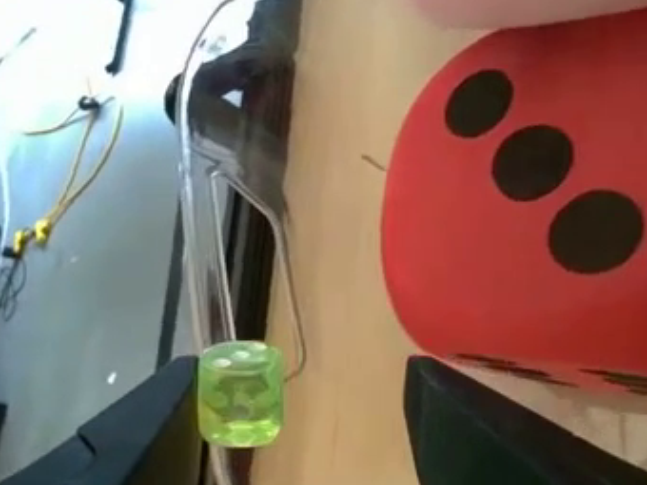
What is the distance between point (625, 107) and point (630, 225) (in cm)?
2.4

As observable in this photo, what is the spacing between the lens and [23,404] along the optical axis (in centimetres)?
221.0

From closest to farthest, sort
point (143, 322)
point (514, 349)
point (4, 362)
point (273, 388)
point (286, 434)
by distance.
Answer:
1. point (273, 388)
2. point (514, 349)
3. point (286, 434)
4. point (143, 322)
5. point (4, 362)

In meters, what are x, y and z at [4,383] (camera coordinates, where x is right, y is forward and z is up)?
(-1.323, 2.379, -0.585)

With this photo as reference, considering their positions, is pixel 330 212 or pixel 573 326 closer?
pixel 573 326

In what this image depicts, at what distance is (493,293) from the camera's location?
0.139 m

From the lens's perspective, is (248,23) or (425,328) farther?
(248,23)

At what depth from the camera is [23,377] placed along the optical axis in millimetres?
2277

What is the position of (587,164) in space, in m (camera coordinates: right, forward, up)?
(0.052, 0.132, 0.015)

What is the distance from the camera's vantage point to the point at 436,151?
0.156m

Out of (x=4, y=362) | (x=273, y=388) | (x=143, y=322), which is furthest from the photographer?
(x=4, y=362)

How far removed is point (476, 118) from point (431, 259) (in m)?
0.034

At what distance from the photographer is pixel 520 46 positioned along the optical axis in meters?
0.150

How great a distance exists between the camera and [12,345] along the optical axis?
96.29 inches

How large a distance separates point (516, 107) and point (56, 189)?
9.022 feet

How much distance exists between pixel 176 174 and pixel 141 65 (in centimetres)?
67.7

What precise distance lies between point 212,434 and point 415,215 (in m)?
0.077

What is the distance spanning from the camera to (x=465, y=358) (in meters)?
0.156

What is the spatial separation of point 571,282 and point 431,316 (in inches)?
1.30

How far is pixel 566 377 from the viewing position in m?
0.153

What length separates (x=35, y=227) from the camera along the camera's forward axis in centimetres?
261.0

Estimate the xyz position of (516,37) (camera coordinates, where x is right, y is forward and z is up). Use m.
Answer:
(0.043, 0.150, 0.047)

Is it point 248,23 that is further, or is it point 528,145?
point 248,23
